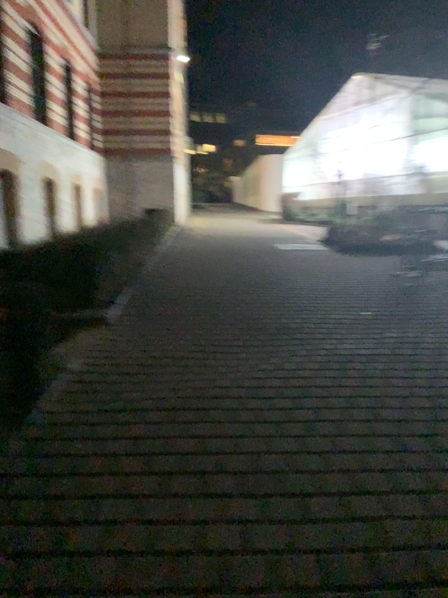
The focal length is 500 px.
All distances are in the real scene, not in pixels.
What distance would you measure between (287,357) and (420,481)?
2039mm

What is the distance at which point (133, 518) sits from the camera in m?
2.26

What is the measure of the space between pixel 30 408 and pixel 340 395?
7.23 ft

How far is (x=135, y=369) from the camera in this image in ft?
13.9

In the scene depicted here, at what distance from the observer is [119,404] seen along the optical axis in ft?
11.5

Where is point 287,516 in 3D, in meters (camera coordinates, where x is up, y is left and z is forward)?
(-1.03, -0.30, 2.30)

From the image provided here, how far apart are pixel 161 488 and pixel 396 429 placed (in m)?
1.56

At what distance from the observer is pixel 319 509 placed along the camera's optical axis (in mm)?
2352

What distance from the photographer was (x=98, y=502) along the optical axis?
2375mm

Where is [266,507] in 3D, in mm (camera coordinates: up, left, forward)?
(-1021, -205, 2369)

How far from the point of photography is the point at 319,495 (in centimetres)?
246

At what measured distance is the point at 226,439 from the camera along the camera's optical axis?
302 cm

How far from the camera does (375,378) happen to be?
13.2ft

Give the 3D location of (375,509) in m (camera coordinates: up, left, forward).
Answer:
(-1.03, -0.72, 2.36)

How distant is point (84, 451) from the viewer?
9.35 feet

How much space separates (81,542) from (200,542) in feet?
1.66
